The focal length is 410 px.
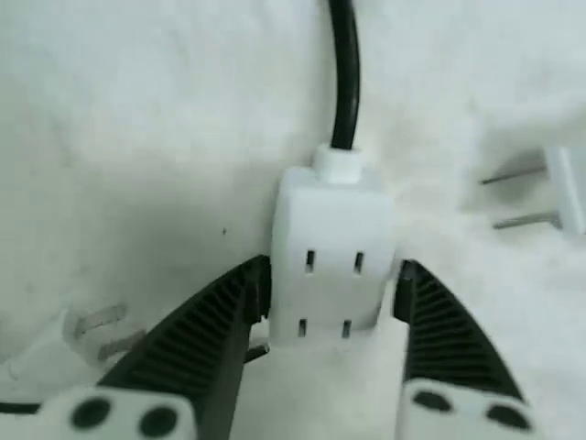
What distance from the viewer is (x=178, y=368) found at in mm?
87

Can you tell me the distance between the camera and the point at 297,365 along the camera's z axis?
0.487 ft

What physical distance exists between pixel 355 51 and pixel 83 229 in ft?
0.293

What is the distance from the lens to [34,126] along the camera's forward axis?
0.105 meters

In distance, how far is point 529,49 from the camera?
10.0cm

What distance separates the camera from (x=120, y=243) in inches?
4.81

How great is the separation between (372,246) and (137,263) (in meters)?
0.070

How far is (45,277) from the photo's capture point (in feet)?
0.416

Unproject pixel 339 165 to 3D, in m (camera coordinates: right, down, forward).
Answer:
(0.010, -0.015, 0.109)

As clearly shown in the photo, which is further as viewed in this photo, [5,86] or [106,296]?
[106,296]

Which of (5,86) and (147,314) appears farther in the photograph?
(147,314)

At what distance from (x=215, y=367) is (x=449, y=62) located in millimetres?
89

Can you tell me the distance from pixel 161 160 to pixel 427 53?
7.2 centimetres

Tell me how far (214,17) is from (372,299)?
3.42 inches

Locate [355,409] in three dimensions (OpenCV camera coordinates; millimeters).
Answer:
(21, 73, 160)

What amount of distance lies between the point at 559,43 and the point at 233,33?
0.255 ft

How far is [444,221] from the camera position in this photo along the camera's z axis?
0.398 feet

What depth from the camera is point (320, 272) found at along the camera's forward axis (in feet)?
0.395

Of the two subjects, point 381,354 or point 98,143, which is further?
point 381,354

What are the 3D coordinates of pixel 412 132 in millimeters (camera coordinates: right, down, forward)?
(29, -23, 109)

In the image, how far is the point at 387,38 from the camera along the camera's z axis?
3.84 inches
